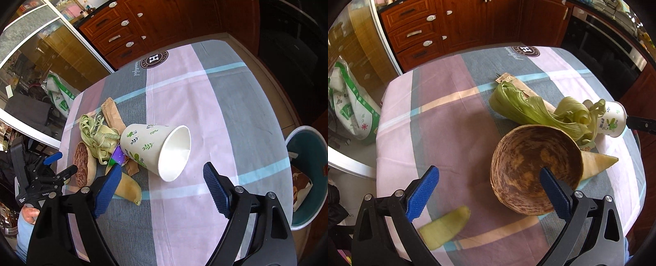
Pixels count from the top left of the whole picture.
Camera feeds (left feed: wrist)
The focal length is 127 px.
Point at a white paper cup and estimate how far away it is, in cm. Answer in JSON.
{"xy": [158, 151], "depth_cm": 12.4}
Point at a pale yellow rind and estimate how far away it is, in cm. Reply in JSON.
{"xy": [129, 188], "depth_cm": 17.7}
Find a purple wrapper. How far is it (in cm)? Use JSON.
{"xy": [119, 156], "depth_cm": 18.1}
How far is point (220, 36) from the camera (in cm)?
88.6
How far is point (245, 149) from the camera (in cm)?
15.0
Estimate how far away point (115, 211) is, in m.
0.185
